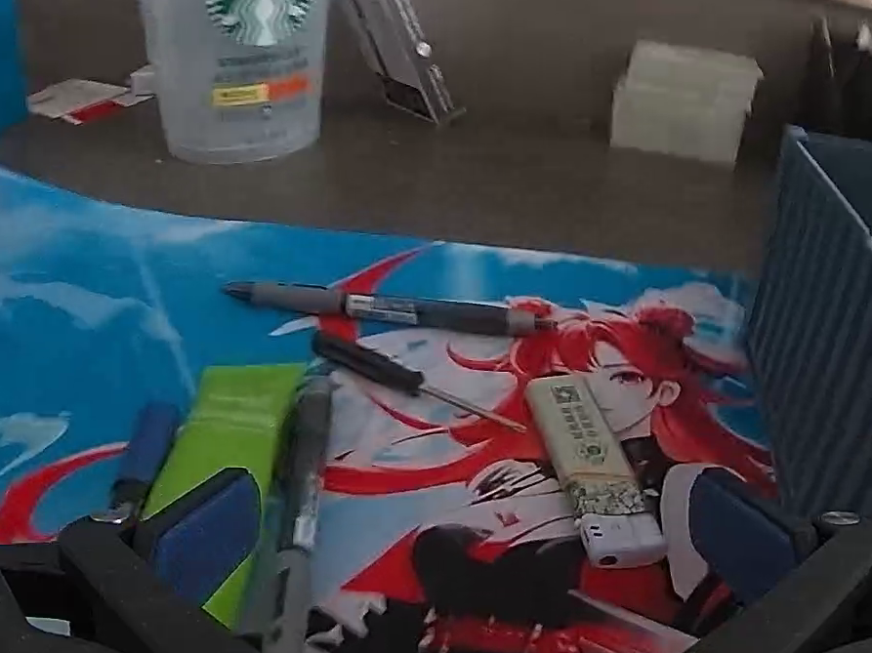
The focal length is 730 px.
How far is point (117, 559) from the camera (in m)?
0.076
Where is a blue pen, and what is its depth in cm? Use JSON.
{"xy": [145, 446], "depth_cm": 20.7}
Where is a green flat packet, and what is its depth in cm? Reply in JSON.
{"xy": [228, 436], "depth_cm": 21.7}
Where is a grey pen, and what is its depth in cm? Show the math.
Location: (390, 306)
Edge pixels: (225, 292), (549, 326)
Size in the image = √((549 − 225)² + (326 − 292)²) = 326 px
Physical size ≈ 13.9 cm
Depth = focal length × physical size / size in the image = 730 × 13.9 / 326 = 31.1 cm
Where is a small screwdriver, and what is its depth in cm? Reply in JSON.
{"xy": [419, 383], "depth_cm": 25.6}
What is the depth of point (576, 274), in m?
0.340
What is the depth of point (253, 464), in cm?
20.9
